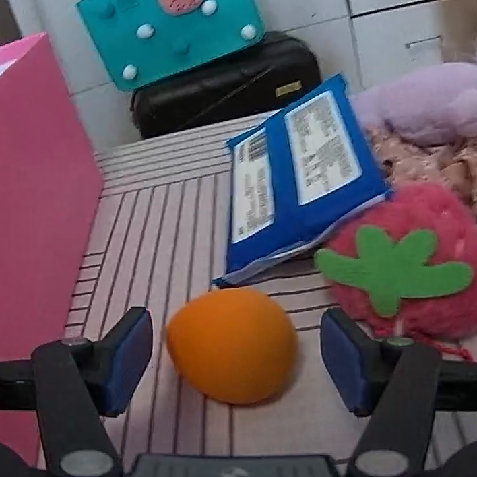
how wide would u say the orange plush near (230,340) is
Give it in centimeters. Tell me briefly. 4.2 centimetres wide.
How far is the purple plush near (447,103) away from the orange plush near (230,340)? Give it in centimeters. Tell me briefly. About 15.2 centimetres apart.
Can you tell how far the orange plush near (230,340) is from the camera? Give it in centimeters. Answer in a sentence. It's about 15.9 centimetres away.
